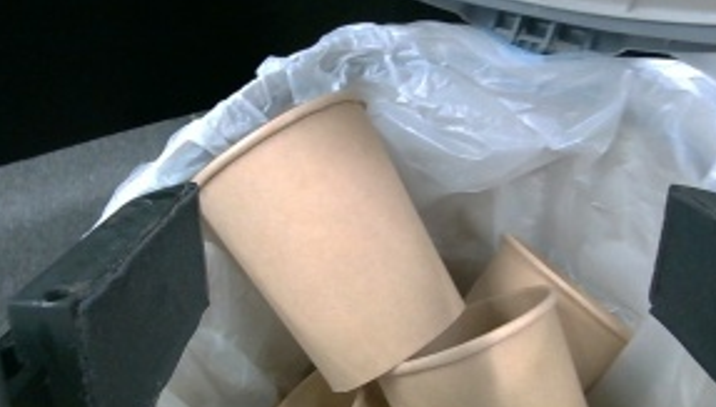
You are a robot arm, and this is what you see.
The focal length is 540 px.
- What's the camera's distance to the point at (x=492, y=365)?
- approximately 6.1in
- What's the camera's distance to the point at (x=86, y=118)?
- approximately 49.2in
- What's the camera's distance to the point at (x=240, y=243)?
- approximately 6.7in
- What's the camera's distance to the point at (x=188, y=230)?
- approximately 3.5in
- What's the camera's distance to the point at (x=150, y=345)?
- approximately 3.0in
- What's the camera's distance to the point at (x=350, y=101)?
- approximately 7.0in
